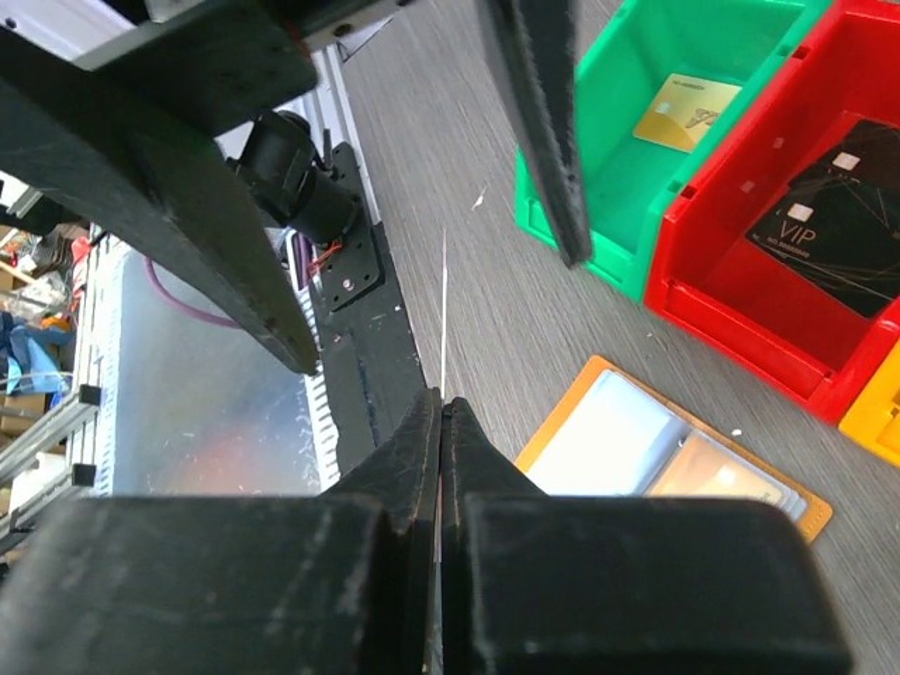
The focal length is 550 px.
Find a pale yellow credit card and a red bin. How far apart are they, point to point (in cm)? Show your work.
Pale yellow credit card: at (689, 104), depth ~ 38.9 cm
Red bin: at (717, 284), depth ~ 34.2 cm
Gap across the image ~ 13.3 cm
Depth gap = 38.9 - 34.2 = 4.7 cm
Distance = sqrt(gap across the image**2 + depth gap**2) = sqrt(13.3**2 + 4.7**2) = 14.1 cm
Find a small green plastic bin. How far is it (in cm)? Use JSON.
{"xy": [723, 41], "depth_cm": 35.0}
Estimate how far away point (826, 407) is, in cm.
26.2
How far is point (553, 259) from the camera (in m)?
0.419
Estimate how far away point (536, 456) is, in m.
0.371
